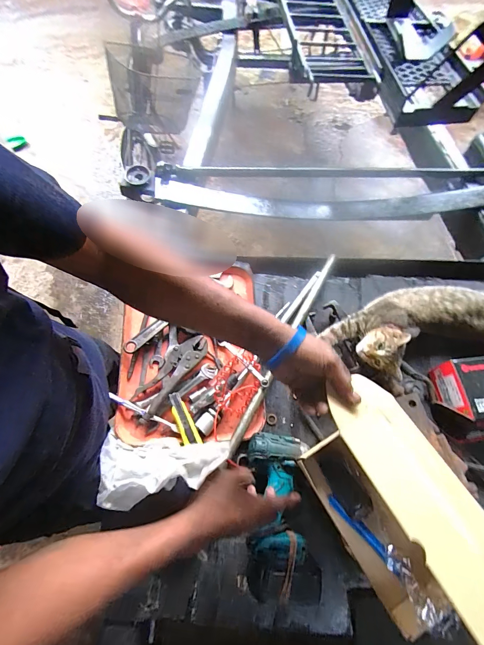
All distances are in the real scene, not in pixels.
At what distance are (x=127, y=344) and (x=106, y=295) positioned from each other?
3.146 feet

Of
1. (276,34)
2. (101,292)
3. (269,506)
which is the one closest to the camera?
(269,506)

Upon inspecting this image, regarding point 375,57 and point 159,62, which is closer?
point 375,57

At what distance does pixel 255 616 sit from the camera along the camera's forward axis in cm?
53.1

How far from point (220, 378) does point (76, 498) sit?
0.313m

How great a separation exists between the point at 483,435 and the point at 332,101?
216.1 centimetres

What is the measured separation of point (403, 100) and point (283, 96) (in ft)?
5.360

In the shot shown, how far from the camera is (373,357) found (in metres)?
0.618

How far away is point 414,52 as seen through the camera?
93.5cm

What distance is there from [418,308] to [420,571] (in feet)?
1.618

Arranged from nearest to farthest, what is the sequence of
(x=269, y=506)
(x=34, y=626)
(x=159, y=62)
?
1. (x=34, y=626)
2. (x=269, y=506)
3. (x=159, y=62)

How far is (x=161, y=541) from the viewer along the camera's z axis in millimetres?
378

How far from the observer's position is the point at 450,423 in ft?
2.177

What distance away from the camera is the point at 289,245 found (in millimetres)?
1647

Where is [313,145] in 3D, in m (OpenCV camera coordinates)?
(0.452, -1.119, 1.966)

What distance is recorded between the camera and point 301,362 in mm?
376

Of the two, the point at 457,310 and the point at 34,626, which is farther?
the point at 457,310

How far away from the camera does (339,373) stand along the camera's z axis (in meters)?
0.379

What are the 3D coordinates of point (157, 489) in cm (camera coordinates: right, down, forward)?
(-14.2, 28.1, 52.4)

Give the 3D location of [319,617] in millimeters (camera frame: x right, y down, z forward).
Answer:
(132, 505, 533)

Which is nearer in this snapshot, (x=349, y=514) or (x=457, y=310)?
(x=349, y=514)

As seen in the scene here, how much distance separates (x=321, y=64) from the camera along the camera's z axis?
2.756ft

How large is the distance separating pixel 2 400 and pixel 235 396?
439 millimetres
